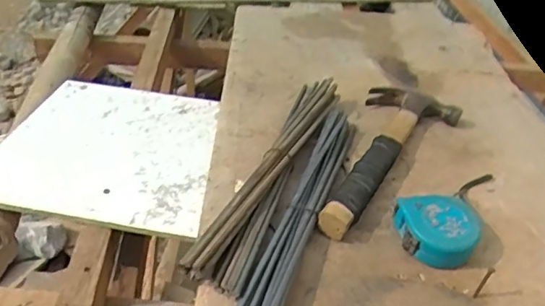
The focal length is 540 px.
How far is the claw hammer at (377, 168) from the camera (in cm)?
70.8
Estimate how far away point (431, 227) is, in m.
0.555
